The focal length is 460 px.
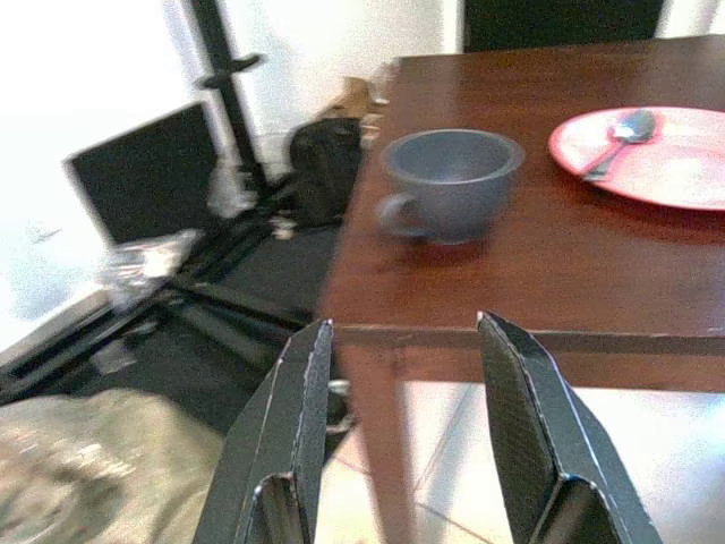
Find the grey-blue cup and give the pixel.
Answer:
[446,181]

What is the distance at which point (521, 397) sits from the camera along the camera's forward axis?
0.261 feet

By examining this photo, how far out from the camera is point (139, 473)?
55.5 cm

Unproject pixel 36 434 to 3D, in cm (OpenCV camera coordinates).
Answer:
(-42.0, 21.0, 58.1)

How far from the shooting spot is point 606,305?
311mm

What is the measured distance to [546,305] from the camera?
0.316 metres

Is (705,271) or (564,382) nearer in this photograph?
(564,382)

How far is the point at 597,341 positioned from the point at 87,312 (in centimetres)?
126.5

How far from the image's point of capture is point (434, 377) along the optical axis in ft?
1.171

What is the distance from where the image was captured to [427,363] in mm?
344

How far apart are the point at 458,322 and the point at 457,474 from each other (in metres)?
0.685

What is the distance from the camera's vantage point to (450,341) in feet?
1.048

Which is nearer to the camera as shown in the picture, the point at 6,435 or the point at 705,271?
the point at 705,271

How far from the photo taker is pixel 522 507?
77 mm

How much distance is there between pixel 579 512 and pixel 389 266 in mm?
295

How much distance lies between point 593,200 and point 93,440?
63.8cm

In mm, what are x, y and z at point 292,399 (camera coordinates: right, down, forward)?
(-13, 22, 78)

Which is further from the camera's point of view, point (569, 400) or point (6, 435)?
point (6, 435)
